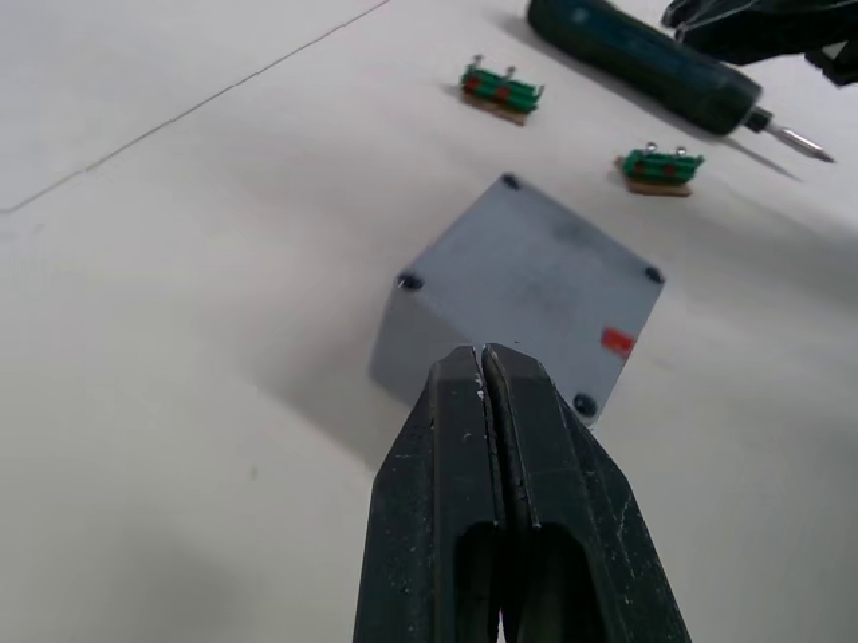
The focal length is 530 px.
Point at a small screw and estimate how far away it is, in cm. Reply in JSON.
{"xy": [585, 402], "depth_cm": 15.4}
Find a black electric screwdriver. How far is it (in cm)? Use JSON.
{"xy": [699, 87], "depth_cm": 36.0}
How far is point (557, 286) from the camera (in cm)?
18.3
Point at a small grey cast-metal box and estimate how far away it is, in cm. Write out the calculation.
Position in the image: (523, 275)
Opposite edges: (411, 265), (621, 369)
Size in the image = sqrt((621 - 411)**2 + (369 - 265)**2) = 234 px
Actual size ~ 7.5 cm
Distance = focal length * actual size / size in the image = 530 * 7.5 / 234 = 17.0 cm
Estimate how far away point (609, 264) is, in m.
0.196
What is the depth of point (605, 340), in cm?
17.3
